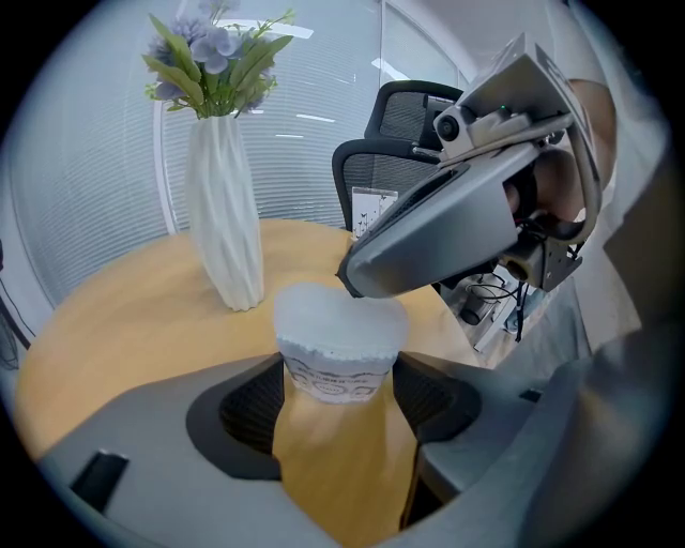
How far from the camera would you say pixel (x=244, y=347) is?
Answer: roughly 14.1 cm
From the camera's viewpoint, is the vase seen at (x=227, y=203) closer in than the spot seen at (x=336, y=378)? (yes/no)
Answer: no
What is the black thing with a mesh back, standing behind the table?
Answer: An office chair
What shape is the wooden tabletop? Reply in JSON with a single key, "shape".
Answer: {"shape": "round"}
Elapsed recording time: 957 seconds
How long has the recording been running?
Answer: 957 seconds
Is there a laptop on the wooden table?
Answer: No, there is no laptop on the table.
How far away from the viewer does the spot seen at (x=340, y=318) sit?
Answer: roughly 8.0 cm
